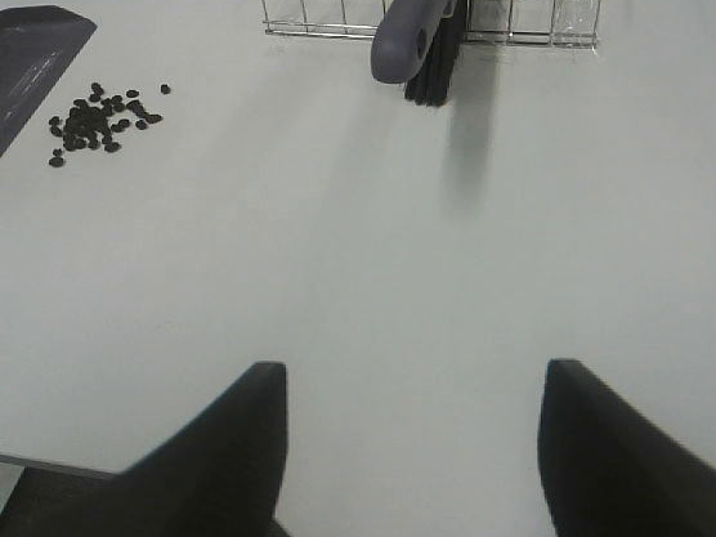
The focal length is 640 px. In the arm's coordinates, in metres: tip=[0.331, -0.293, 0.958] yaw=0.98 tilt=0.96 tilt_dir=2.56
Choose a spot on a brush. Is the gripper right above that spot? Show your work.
Brush: at (419, 10)
Where the gripper would land: below the picture
Error right in the picture ≈ 0.007 m
Error up in the picture ≈ 0.275 m
Picture right, in the arm's axes = (cos(yaw), sin(yaw)) = (cos(0.98), sin(0.98)) = (0.557, 0.830)
Picture up, in the arm's axes = (-sin(yaw), cos(yaw)) = (-0.830, 0.557)
Move = error right × picture right + error up × picture up = 0.007 × (0.557, 0.830) + 0.275 × (-0.830, 0.557) = (-0.224, 0.159) m
Target = tip + move = (0.331, -0.293) + (-0.224, 0.159) = (0.107, -0.134) m
Length of the move = √((-0.224)² + 0.159²) = 0.275 m
Lined up (within 0.02 m)? 0.275 ≥ 0.02, so no
